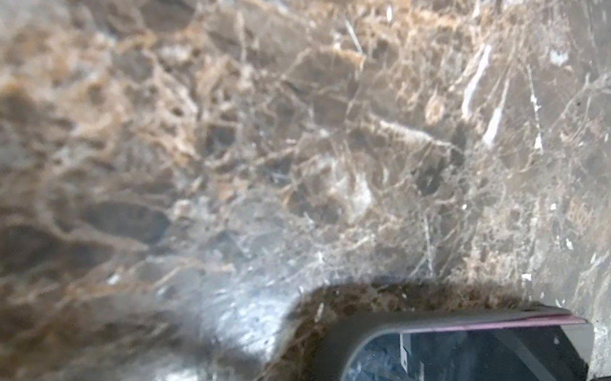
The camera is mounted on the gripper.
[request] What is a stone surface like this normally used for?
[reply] Countertops or flooring
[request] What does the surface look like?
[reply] It is a polished, brown marble-like surface with tan and white veins.
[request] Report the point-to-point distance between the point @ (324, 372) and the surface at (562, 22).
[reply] 15.3cm
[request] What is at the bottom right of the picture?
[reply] It is a dark, glossy object with rounded corners and a pinkish top edge, only partly in view.
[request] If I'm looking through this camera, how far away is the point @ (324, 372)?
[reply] 9.3cm
